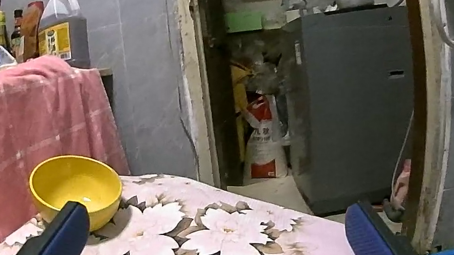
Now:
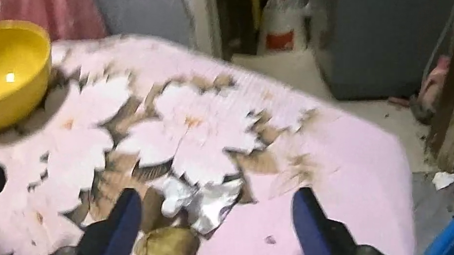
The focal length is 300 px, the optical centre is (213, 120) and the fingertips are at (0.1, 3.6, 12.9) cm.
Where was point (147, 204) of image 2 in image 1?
out of view
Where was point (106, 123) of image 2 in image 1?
[169, 233]
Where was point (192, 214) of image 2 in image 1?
out of view
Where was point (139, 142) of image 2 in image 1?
[196, 243]
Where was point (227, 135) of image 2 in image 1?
[250, 236]
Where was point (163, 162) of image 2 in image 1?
[214, 253]
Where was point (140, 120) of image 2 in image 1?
[194, 231]
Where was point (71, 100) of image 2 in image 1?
[136, 218]
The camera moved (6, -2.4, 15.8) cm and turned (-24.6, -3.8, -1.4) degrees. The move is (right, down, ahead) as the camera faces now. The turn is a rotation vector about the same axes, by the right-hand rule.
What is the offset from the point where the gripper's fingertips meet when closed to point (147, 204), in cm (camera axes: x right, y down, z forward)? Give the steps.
In image 1: out of view, so can't triangulate
Estimated depth ≈ 17.7 cm
Right of the camera ≈ -4.1 cm
Down from the camera ≈ 5.2 cm
Offset = (right, down, depth) - fingertips = (-4.1, 5.2, 17.7) - (0.1, 3.6, 12.9) = (-4.2, 1.6, 4.8) cm
Between the fingers? no
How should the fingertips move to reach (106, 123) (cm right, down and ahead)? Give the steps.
In image 1: (169, 233)
Lens distortion: small
With the camera's turn undone = (169, 233) rotated by (24.6, 3.8, 1.4) degrees = (190, 98)
Shift in x = 190 - 106 = 84 px
Pixels from centre = 190 - 213 = -23 px
Depth = (focal length * move right - pixels from centre * move ahead) / shift = (300 * 6 - (-23) * 15.8) / 84 = (1800 - (-363.4)) / 84 = 2163.4 / 84 = 25.8 cm
Right of the camera ≈ -9.6 cm
Down from the camera ≈ 0.2 cm
Offset = (right, down, depth) - fingertips = (-9.6, 0.2, 25.8) - (0.1, 3.6, 12.9) = (-9.7, -3.4, 12.9) cm
Between the fingers? no
